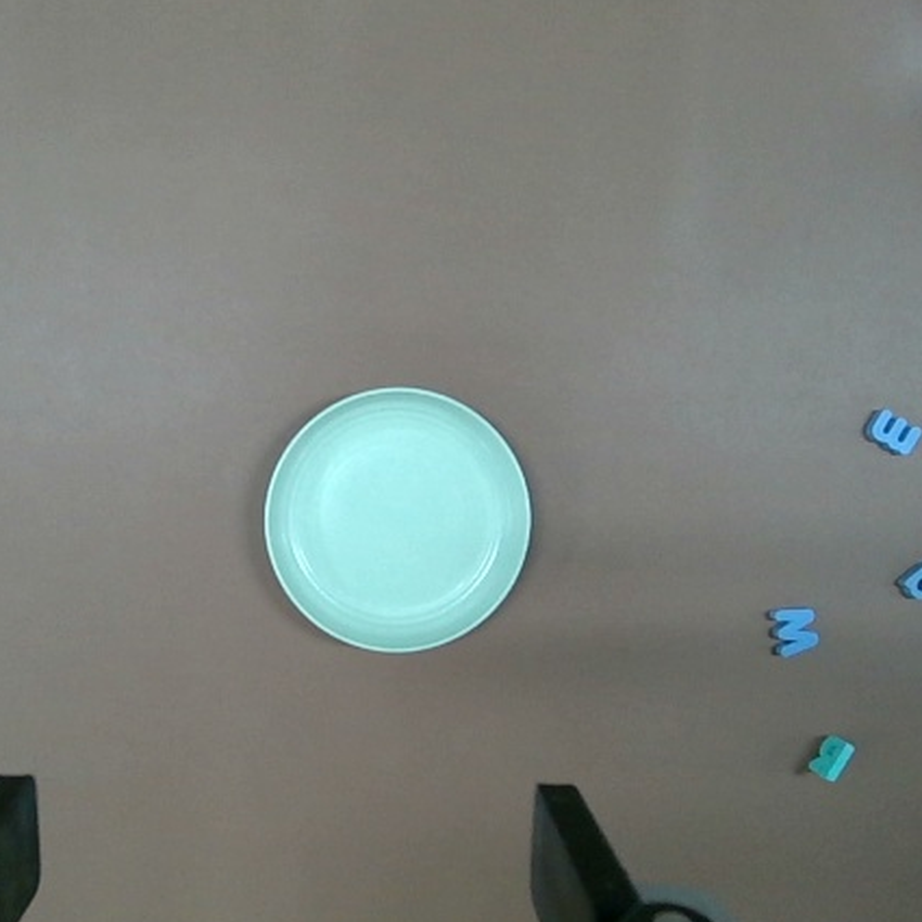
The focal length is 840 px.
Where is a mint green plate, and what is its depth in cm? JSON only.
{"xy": [400, 510], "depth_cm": 65.5}
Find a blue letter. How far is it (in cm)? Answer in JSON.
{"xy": [795, 619], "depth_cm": 66.8}
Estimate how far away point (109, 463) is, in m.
0.650
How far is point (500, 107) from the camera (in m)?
0.634
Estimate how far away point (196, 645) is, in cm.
66.4
